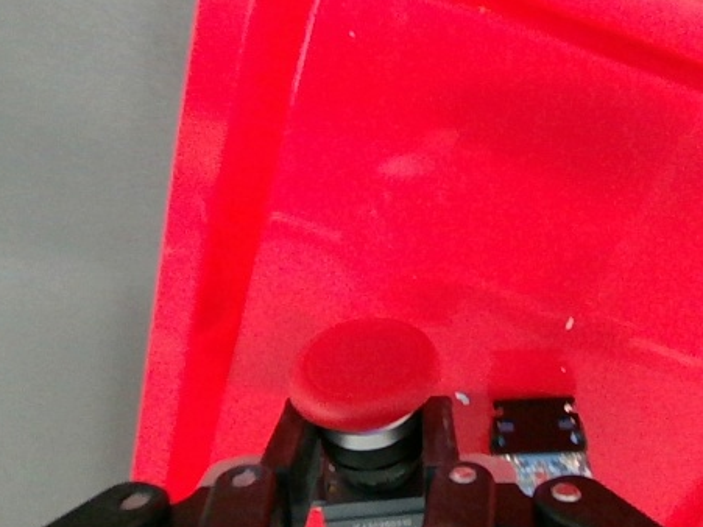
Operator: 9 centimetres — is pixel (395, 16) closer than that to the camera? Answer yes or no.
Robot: No.
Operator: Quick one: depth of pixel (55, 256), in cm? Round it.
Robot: 24 centimetres.
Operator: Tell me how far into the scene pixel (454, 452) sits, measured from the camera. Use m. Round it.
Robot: 0.13 metres.
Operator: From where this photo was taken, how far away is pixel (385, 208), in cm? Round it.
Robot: 21 centimetres.
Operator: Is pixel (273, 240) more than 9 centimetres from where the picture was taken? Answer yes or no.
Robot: Yes.
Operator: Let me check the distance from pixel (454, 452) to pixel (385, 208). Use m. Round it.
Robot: 0.10 metres.
